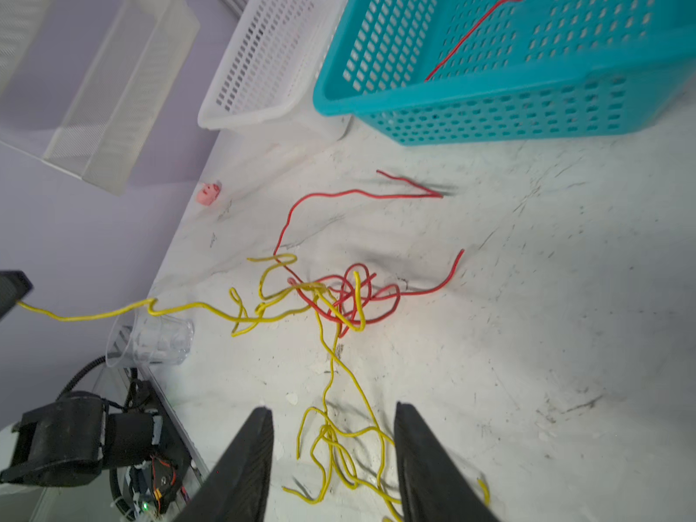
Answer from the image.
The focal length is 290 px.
<question>Using depth, how far is the surface at [502, 363] from the knot near [337, 298]? A rough figure will do. Reply in plain English.</question>
<answer>The estimated distance from the knot near [337, 298] to the surface at [502, 363] is 6 inches.</answer>
<question>dist the surface at [309, 293] to the surface at [282, 300]? A rough figure will do. Reply in plain English.</question>
<answer>The vector from the surface at [309, 293] to the surface at [282, 300] has a length of 2 inches.</answer>
<question>Tell me how far into the scene the knot near [337, 298] sits, measured from the camera. A rough figure will do. Reply in plain English.</question>
<answer>The photo places the knot near [337, 298] at a depth of 12 inches.</answer>
<question>Please compute the straight-line distance between the surface at [342, 37] and the surface at [66, 153]. A rough figure will do. Reply in plain English.</question>
<answer>Going straight from the surface at [342, 37] to the surface at [66, 153] covers 21 inches.</answer>
<question>Give me the depth of the surface at [502, 363]. A rough figure will do. Reply in plain English.</question>
<answer>In camera coordinates, the surface at [502, 363] has a depth of 8 inches.</answer>
<question>Of the two, the surface at [66, 153] and the surface at [282, 300], which one is farther back? Reply in plain English.</question>
<answer>Ranking the surface at [66, 153] and the surface at [282, 300] by depth, the farther comes out as the surface at [66, 153].</answer>
<question>What depth would a depth sensor at the camera report for the surface at [309, 293]? A rough figure will do. Reply in plain English.</question>
<answer>The surface at [309, 293] appears at a camera distance of 13 inches.</answer>
